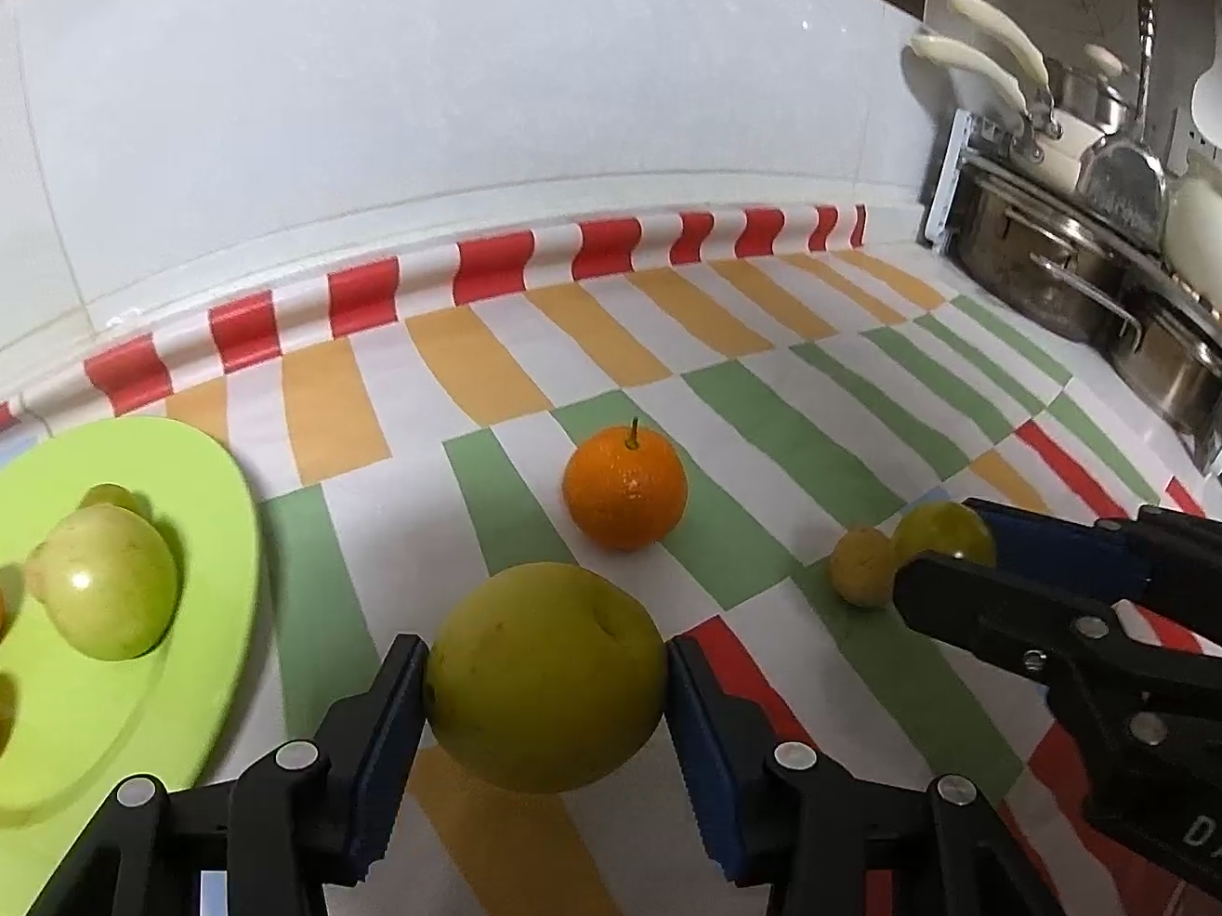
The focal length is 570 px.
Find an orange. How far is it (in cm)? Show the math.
Location: (625, 477)
Edges: (568, 509), (683, 465)
Size in pixels = √((683 - 568)² + (509 - 465)²) = 123 px
Actual size ≈ 3.9 cm
Distance from the camera = focal length × actual size / size in pixels = 570 × 3.9 / 123 = 18.1 cm
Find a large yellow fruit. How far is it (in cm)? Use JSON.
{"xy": [548, 665], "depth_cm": 9.7}
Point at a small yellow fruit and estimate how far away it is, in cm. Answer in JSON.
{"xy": [863, 565], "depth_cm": 15.9}
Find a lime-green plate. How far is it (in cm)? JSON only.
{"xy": [84, 724], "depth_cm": 12.8}
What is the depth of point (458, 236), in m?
0.28
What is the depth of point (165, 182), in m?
0.20
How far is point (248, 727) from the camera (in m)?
0.14
